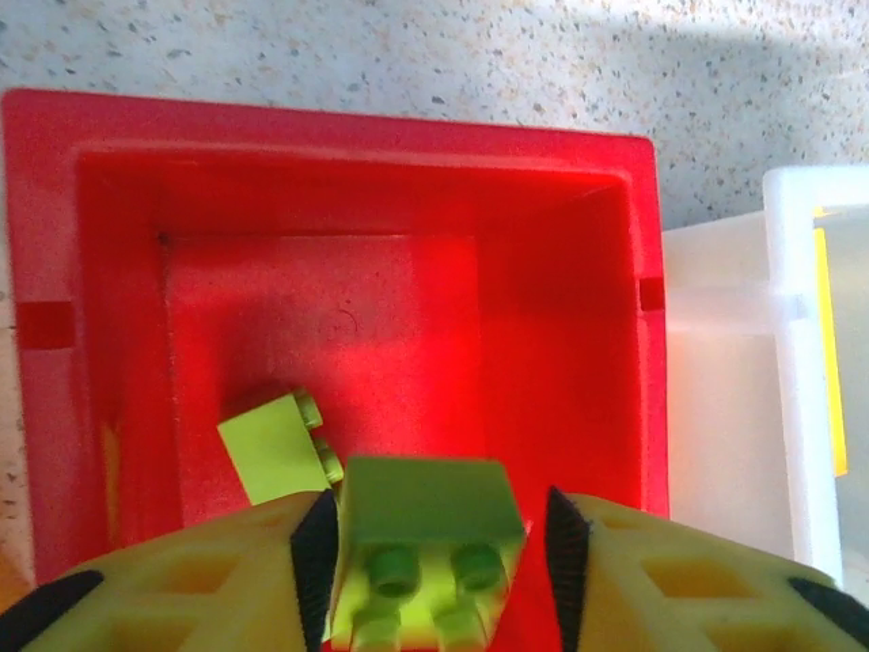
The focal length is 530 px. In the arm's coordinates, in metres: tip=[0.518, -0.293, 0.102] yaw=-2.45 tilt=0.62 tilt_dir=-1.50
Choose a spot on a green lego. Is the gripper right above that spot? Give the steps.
Green lego: pixel (432, 533)
Spot straight below the gripper: (441, 519)
Error right in the picture ~ -0.004 m
Error up in the picture ~ 0.000 m
Picture right, in the arm's axes = (cos(yaw), sin(yaw)) = (cos(-2.45), sin(-2.45)) = (-0.770, -0.638)
Picture up, in the arm's axes = (-sin(yaw), cos(yaw)) = (0.638, -0.770)
Move = error right * picture right + error up * picture up = -0.004 * (-0.770, -0.638) + 0.000 * (0.638, -0.770) = (0.003, 0.003) m
Target = tip + move = (0.518, -0.293) + (0.003, 0.003) = (0.521, -0.290) m
Distance to move = sqrt(0.003**2 + 0.003**2) = 0.004 m
Lined up (within 0.02 m)? 0.004 < 0.02, so yes
